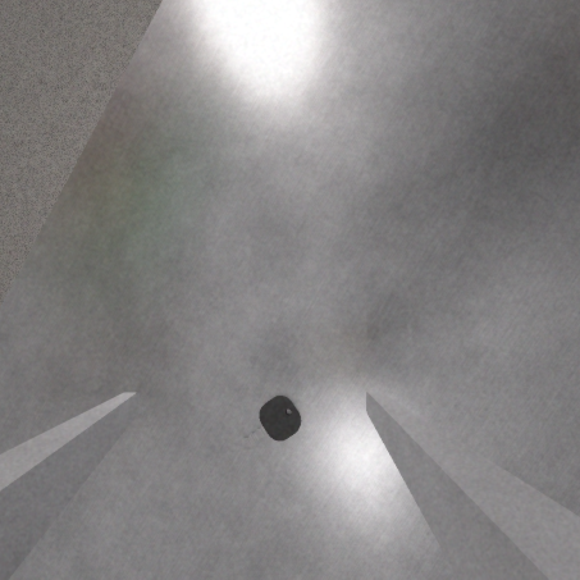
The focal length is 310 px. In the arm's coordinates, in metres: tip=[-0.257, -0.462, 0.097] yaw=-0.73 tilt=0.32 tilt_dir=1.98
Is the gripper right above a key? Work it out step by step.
Key: pixel (275, 421)
Spot straight below the gripper: (289, 370)
Gap right in the picture ≈ -0.008 m
Gap up in the picture ≈ -0.033 m
Picture right, in the arm's axes = (cos(yaw), sin(yaw)) = (cos(-0.73), sin(-0.73)) = (0.745, -0.667)
Picture up, in the arm's axes = (-sin(yaw), cos(yaw)) = (0.667, 0.745)
Move = gap right × picture right + gap up × picture up = -0.008 × (0.745, -0.667) + (-0.033) × (0.667, 0.745) = (-0.028, -0.019) m
Target = tip + move = (-0.257, -0.462) + (-0.028, -0.019) = (-0.285, -0.481) m
Length of the move = √((-0.028)² + (-0.019)²) = 0.034 m
Lined up (within 0.02 m)? 0.034 ≥ 0.02, so no
